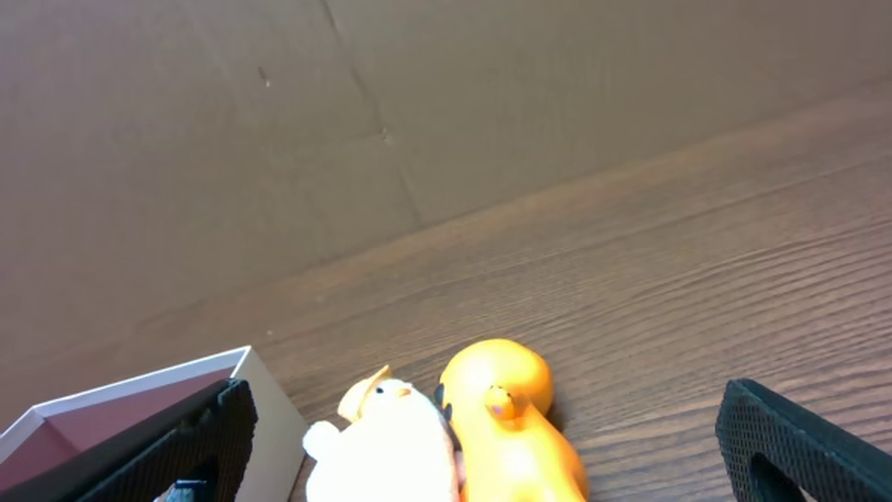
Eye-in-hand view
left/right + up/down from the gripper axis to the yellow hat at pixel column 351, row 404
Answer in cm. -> left 9 cm; down 17 cm
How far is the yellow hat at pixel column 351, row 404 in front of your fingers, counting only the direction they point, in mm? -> about 172 mm
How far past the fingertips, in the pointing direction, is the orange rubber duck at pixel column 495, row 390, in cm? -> about 11 cm
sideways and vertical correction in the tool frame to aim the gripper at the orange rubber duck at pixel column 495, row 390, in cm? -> right 1 cm; down 10 cm
